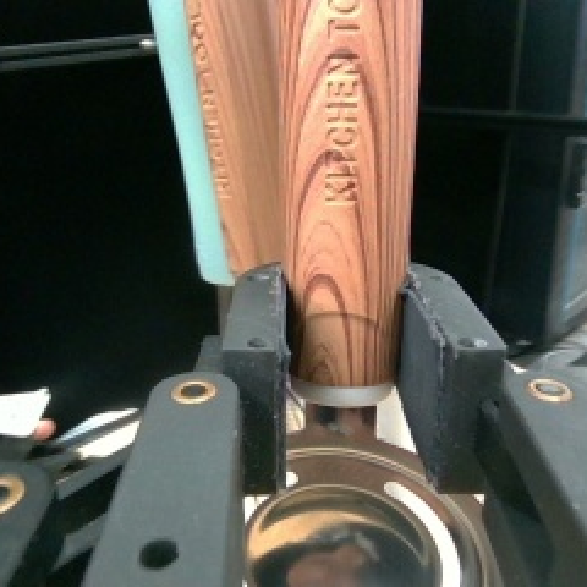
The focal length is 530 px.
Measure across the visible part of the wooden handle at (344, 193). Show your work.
Actual size ≈ 2.3 cm
Endpoints: (284, 193), (409, 193)
Size in pixels = 409 - 284 = 125 px
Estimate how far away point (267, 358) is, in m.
0.07
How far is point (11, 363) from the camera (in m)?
1.13
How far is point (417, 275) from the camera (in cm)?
10.3
